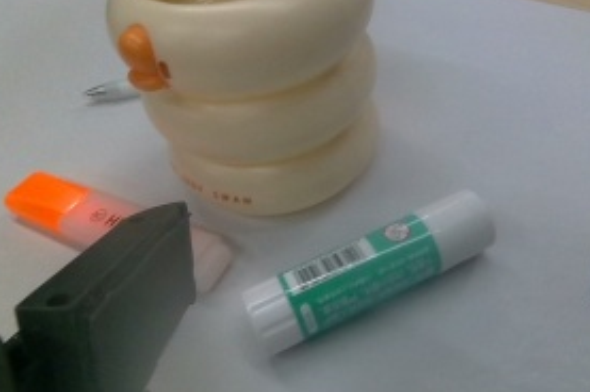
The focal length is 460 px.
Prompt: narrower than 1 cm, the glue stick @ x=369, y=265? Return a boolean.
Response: False

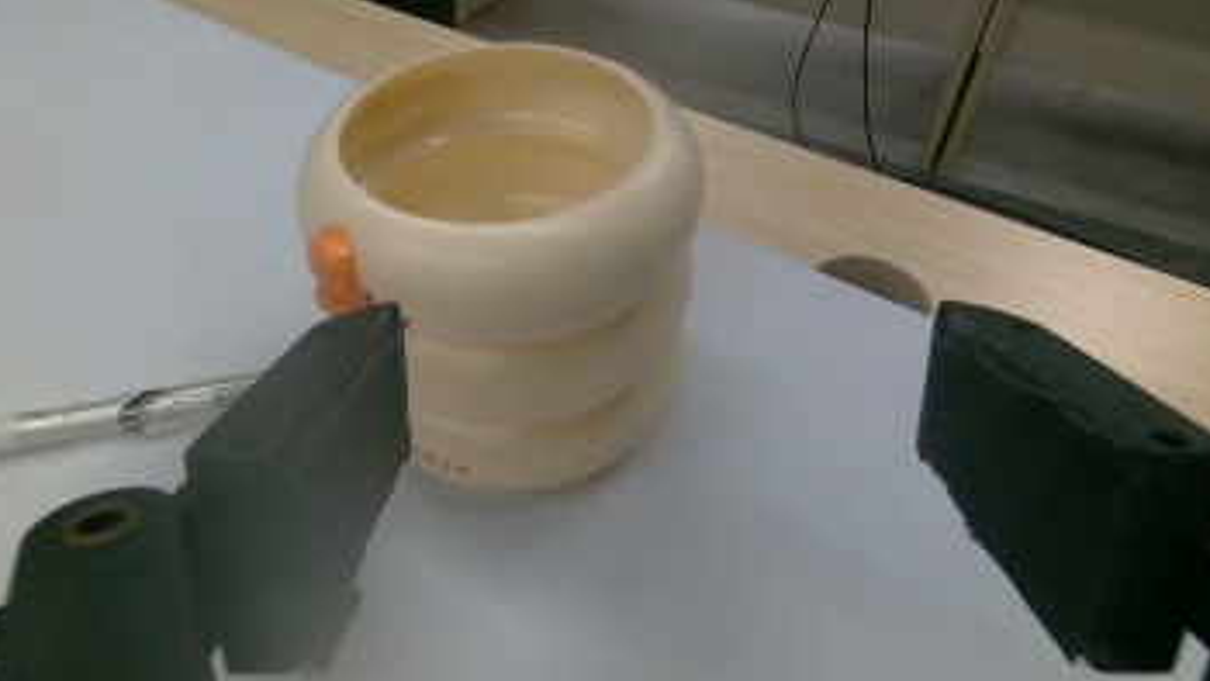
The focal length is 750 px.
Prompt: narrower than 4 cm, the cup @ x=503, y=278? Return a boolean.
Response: False

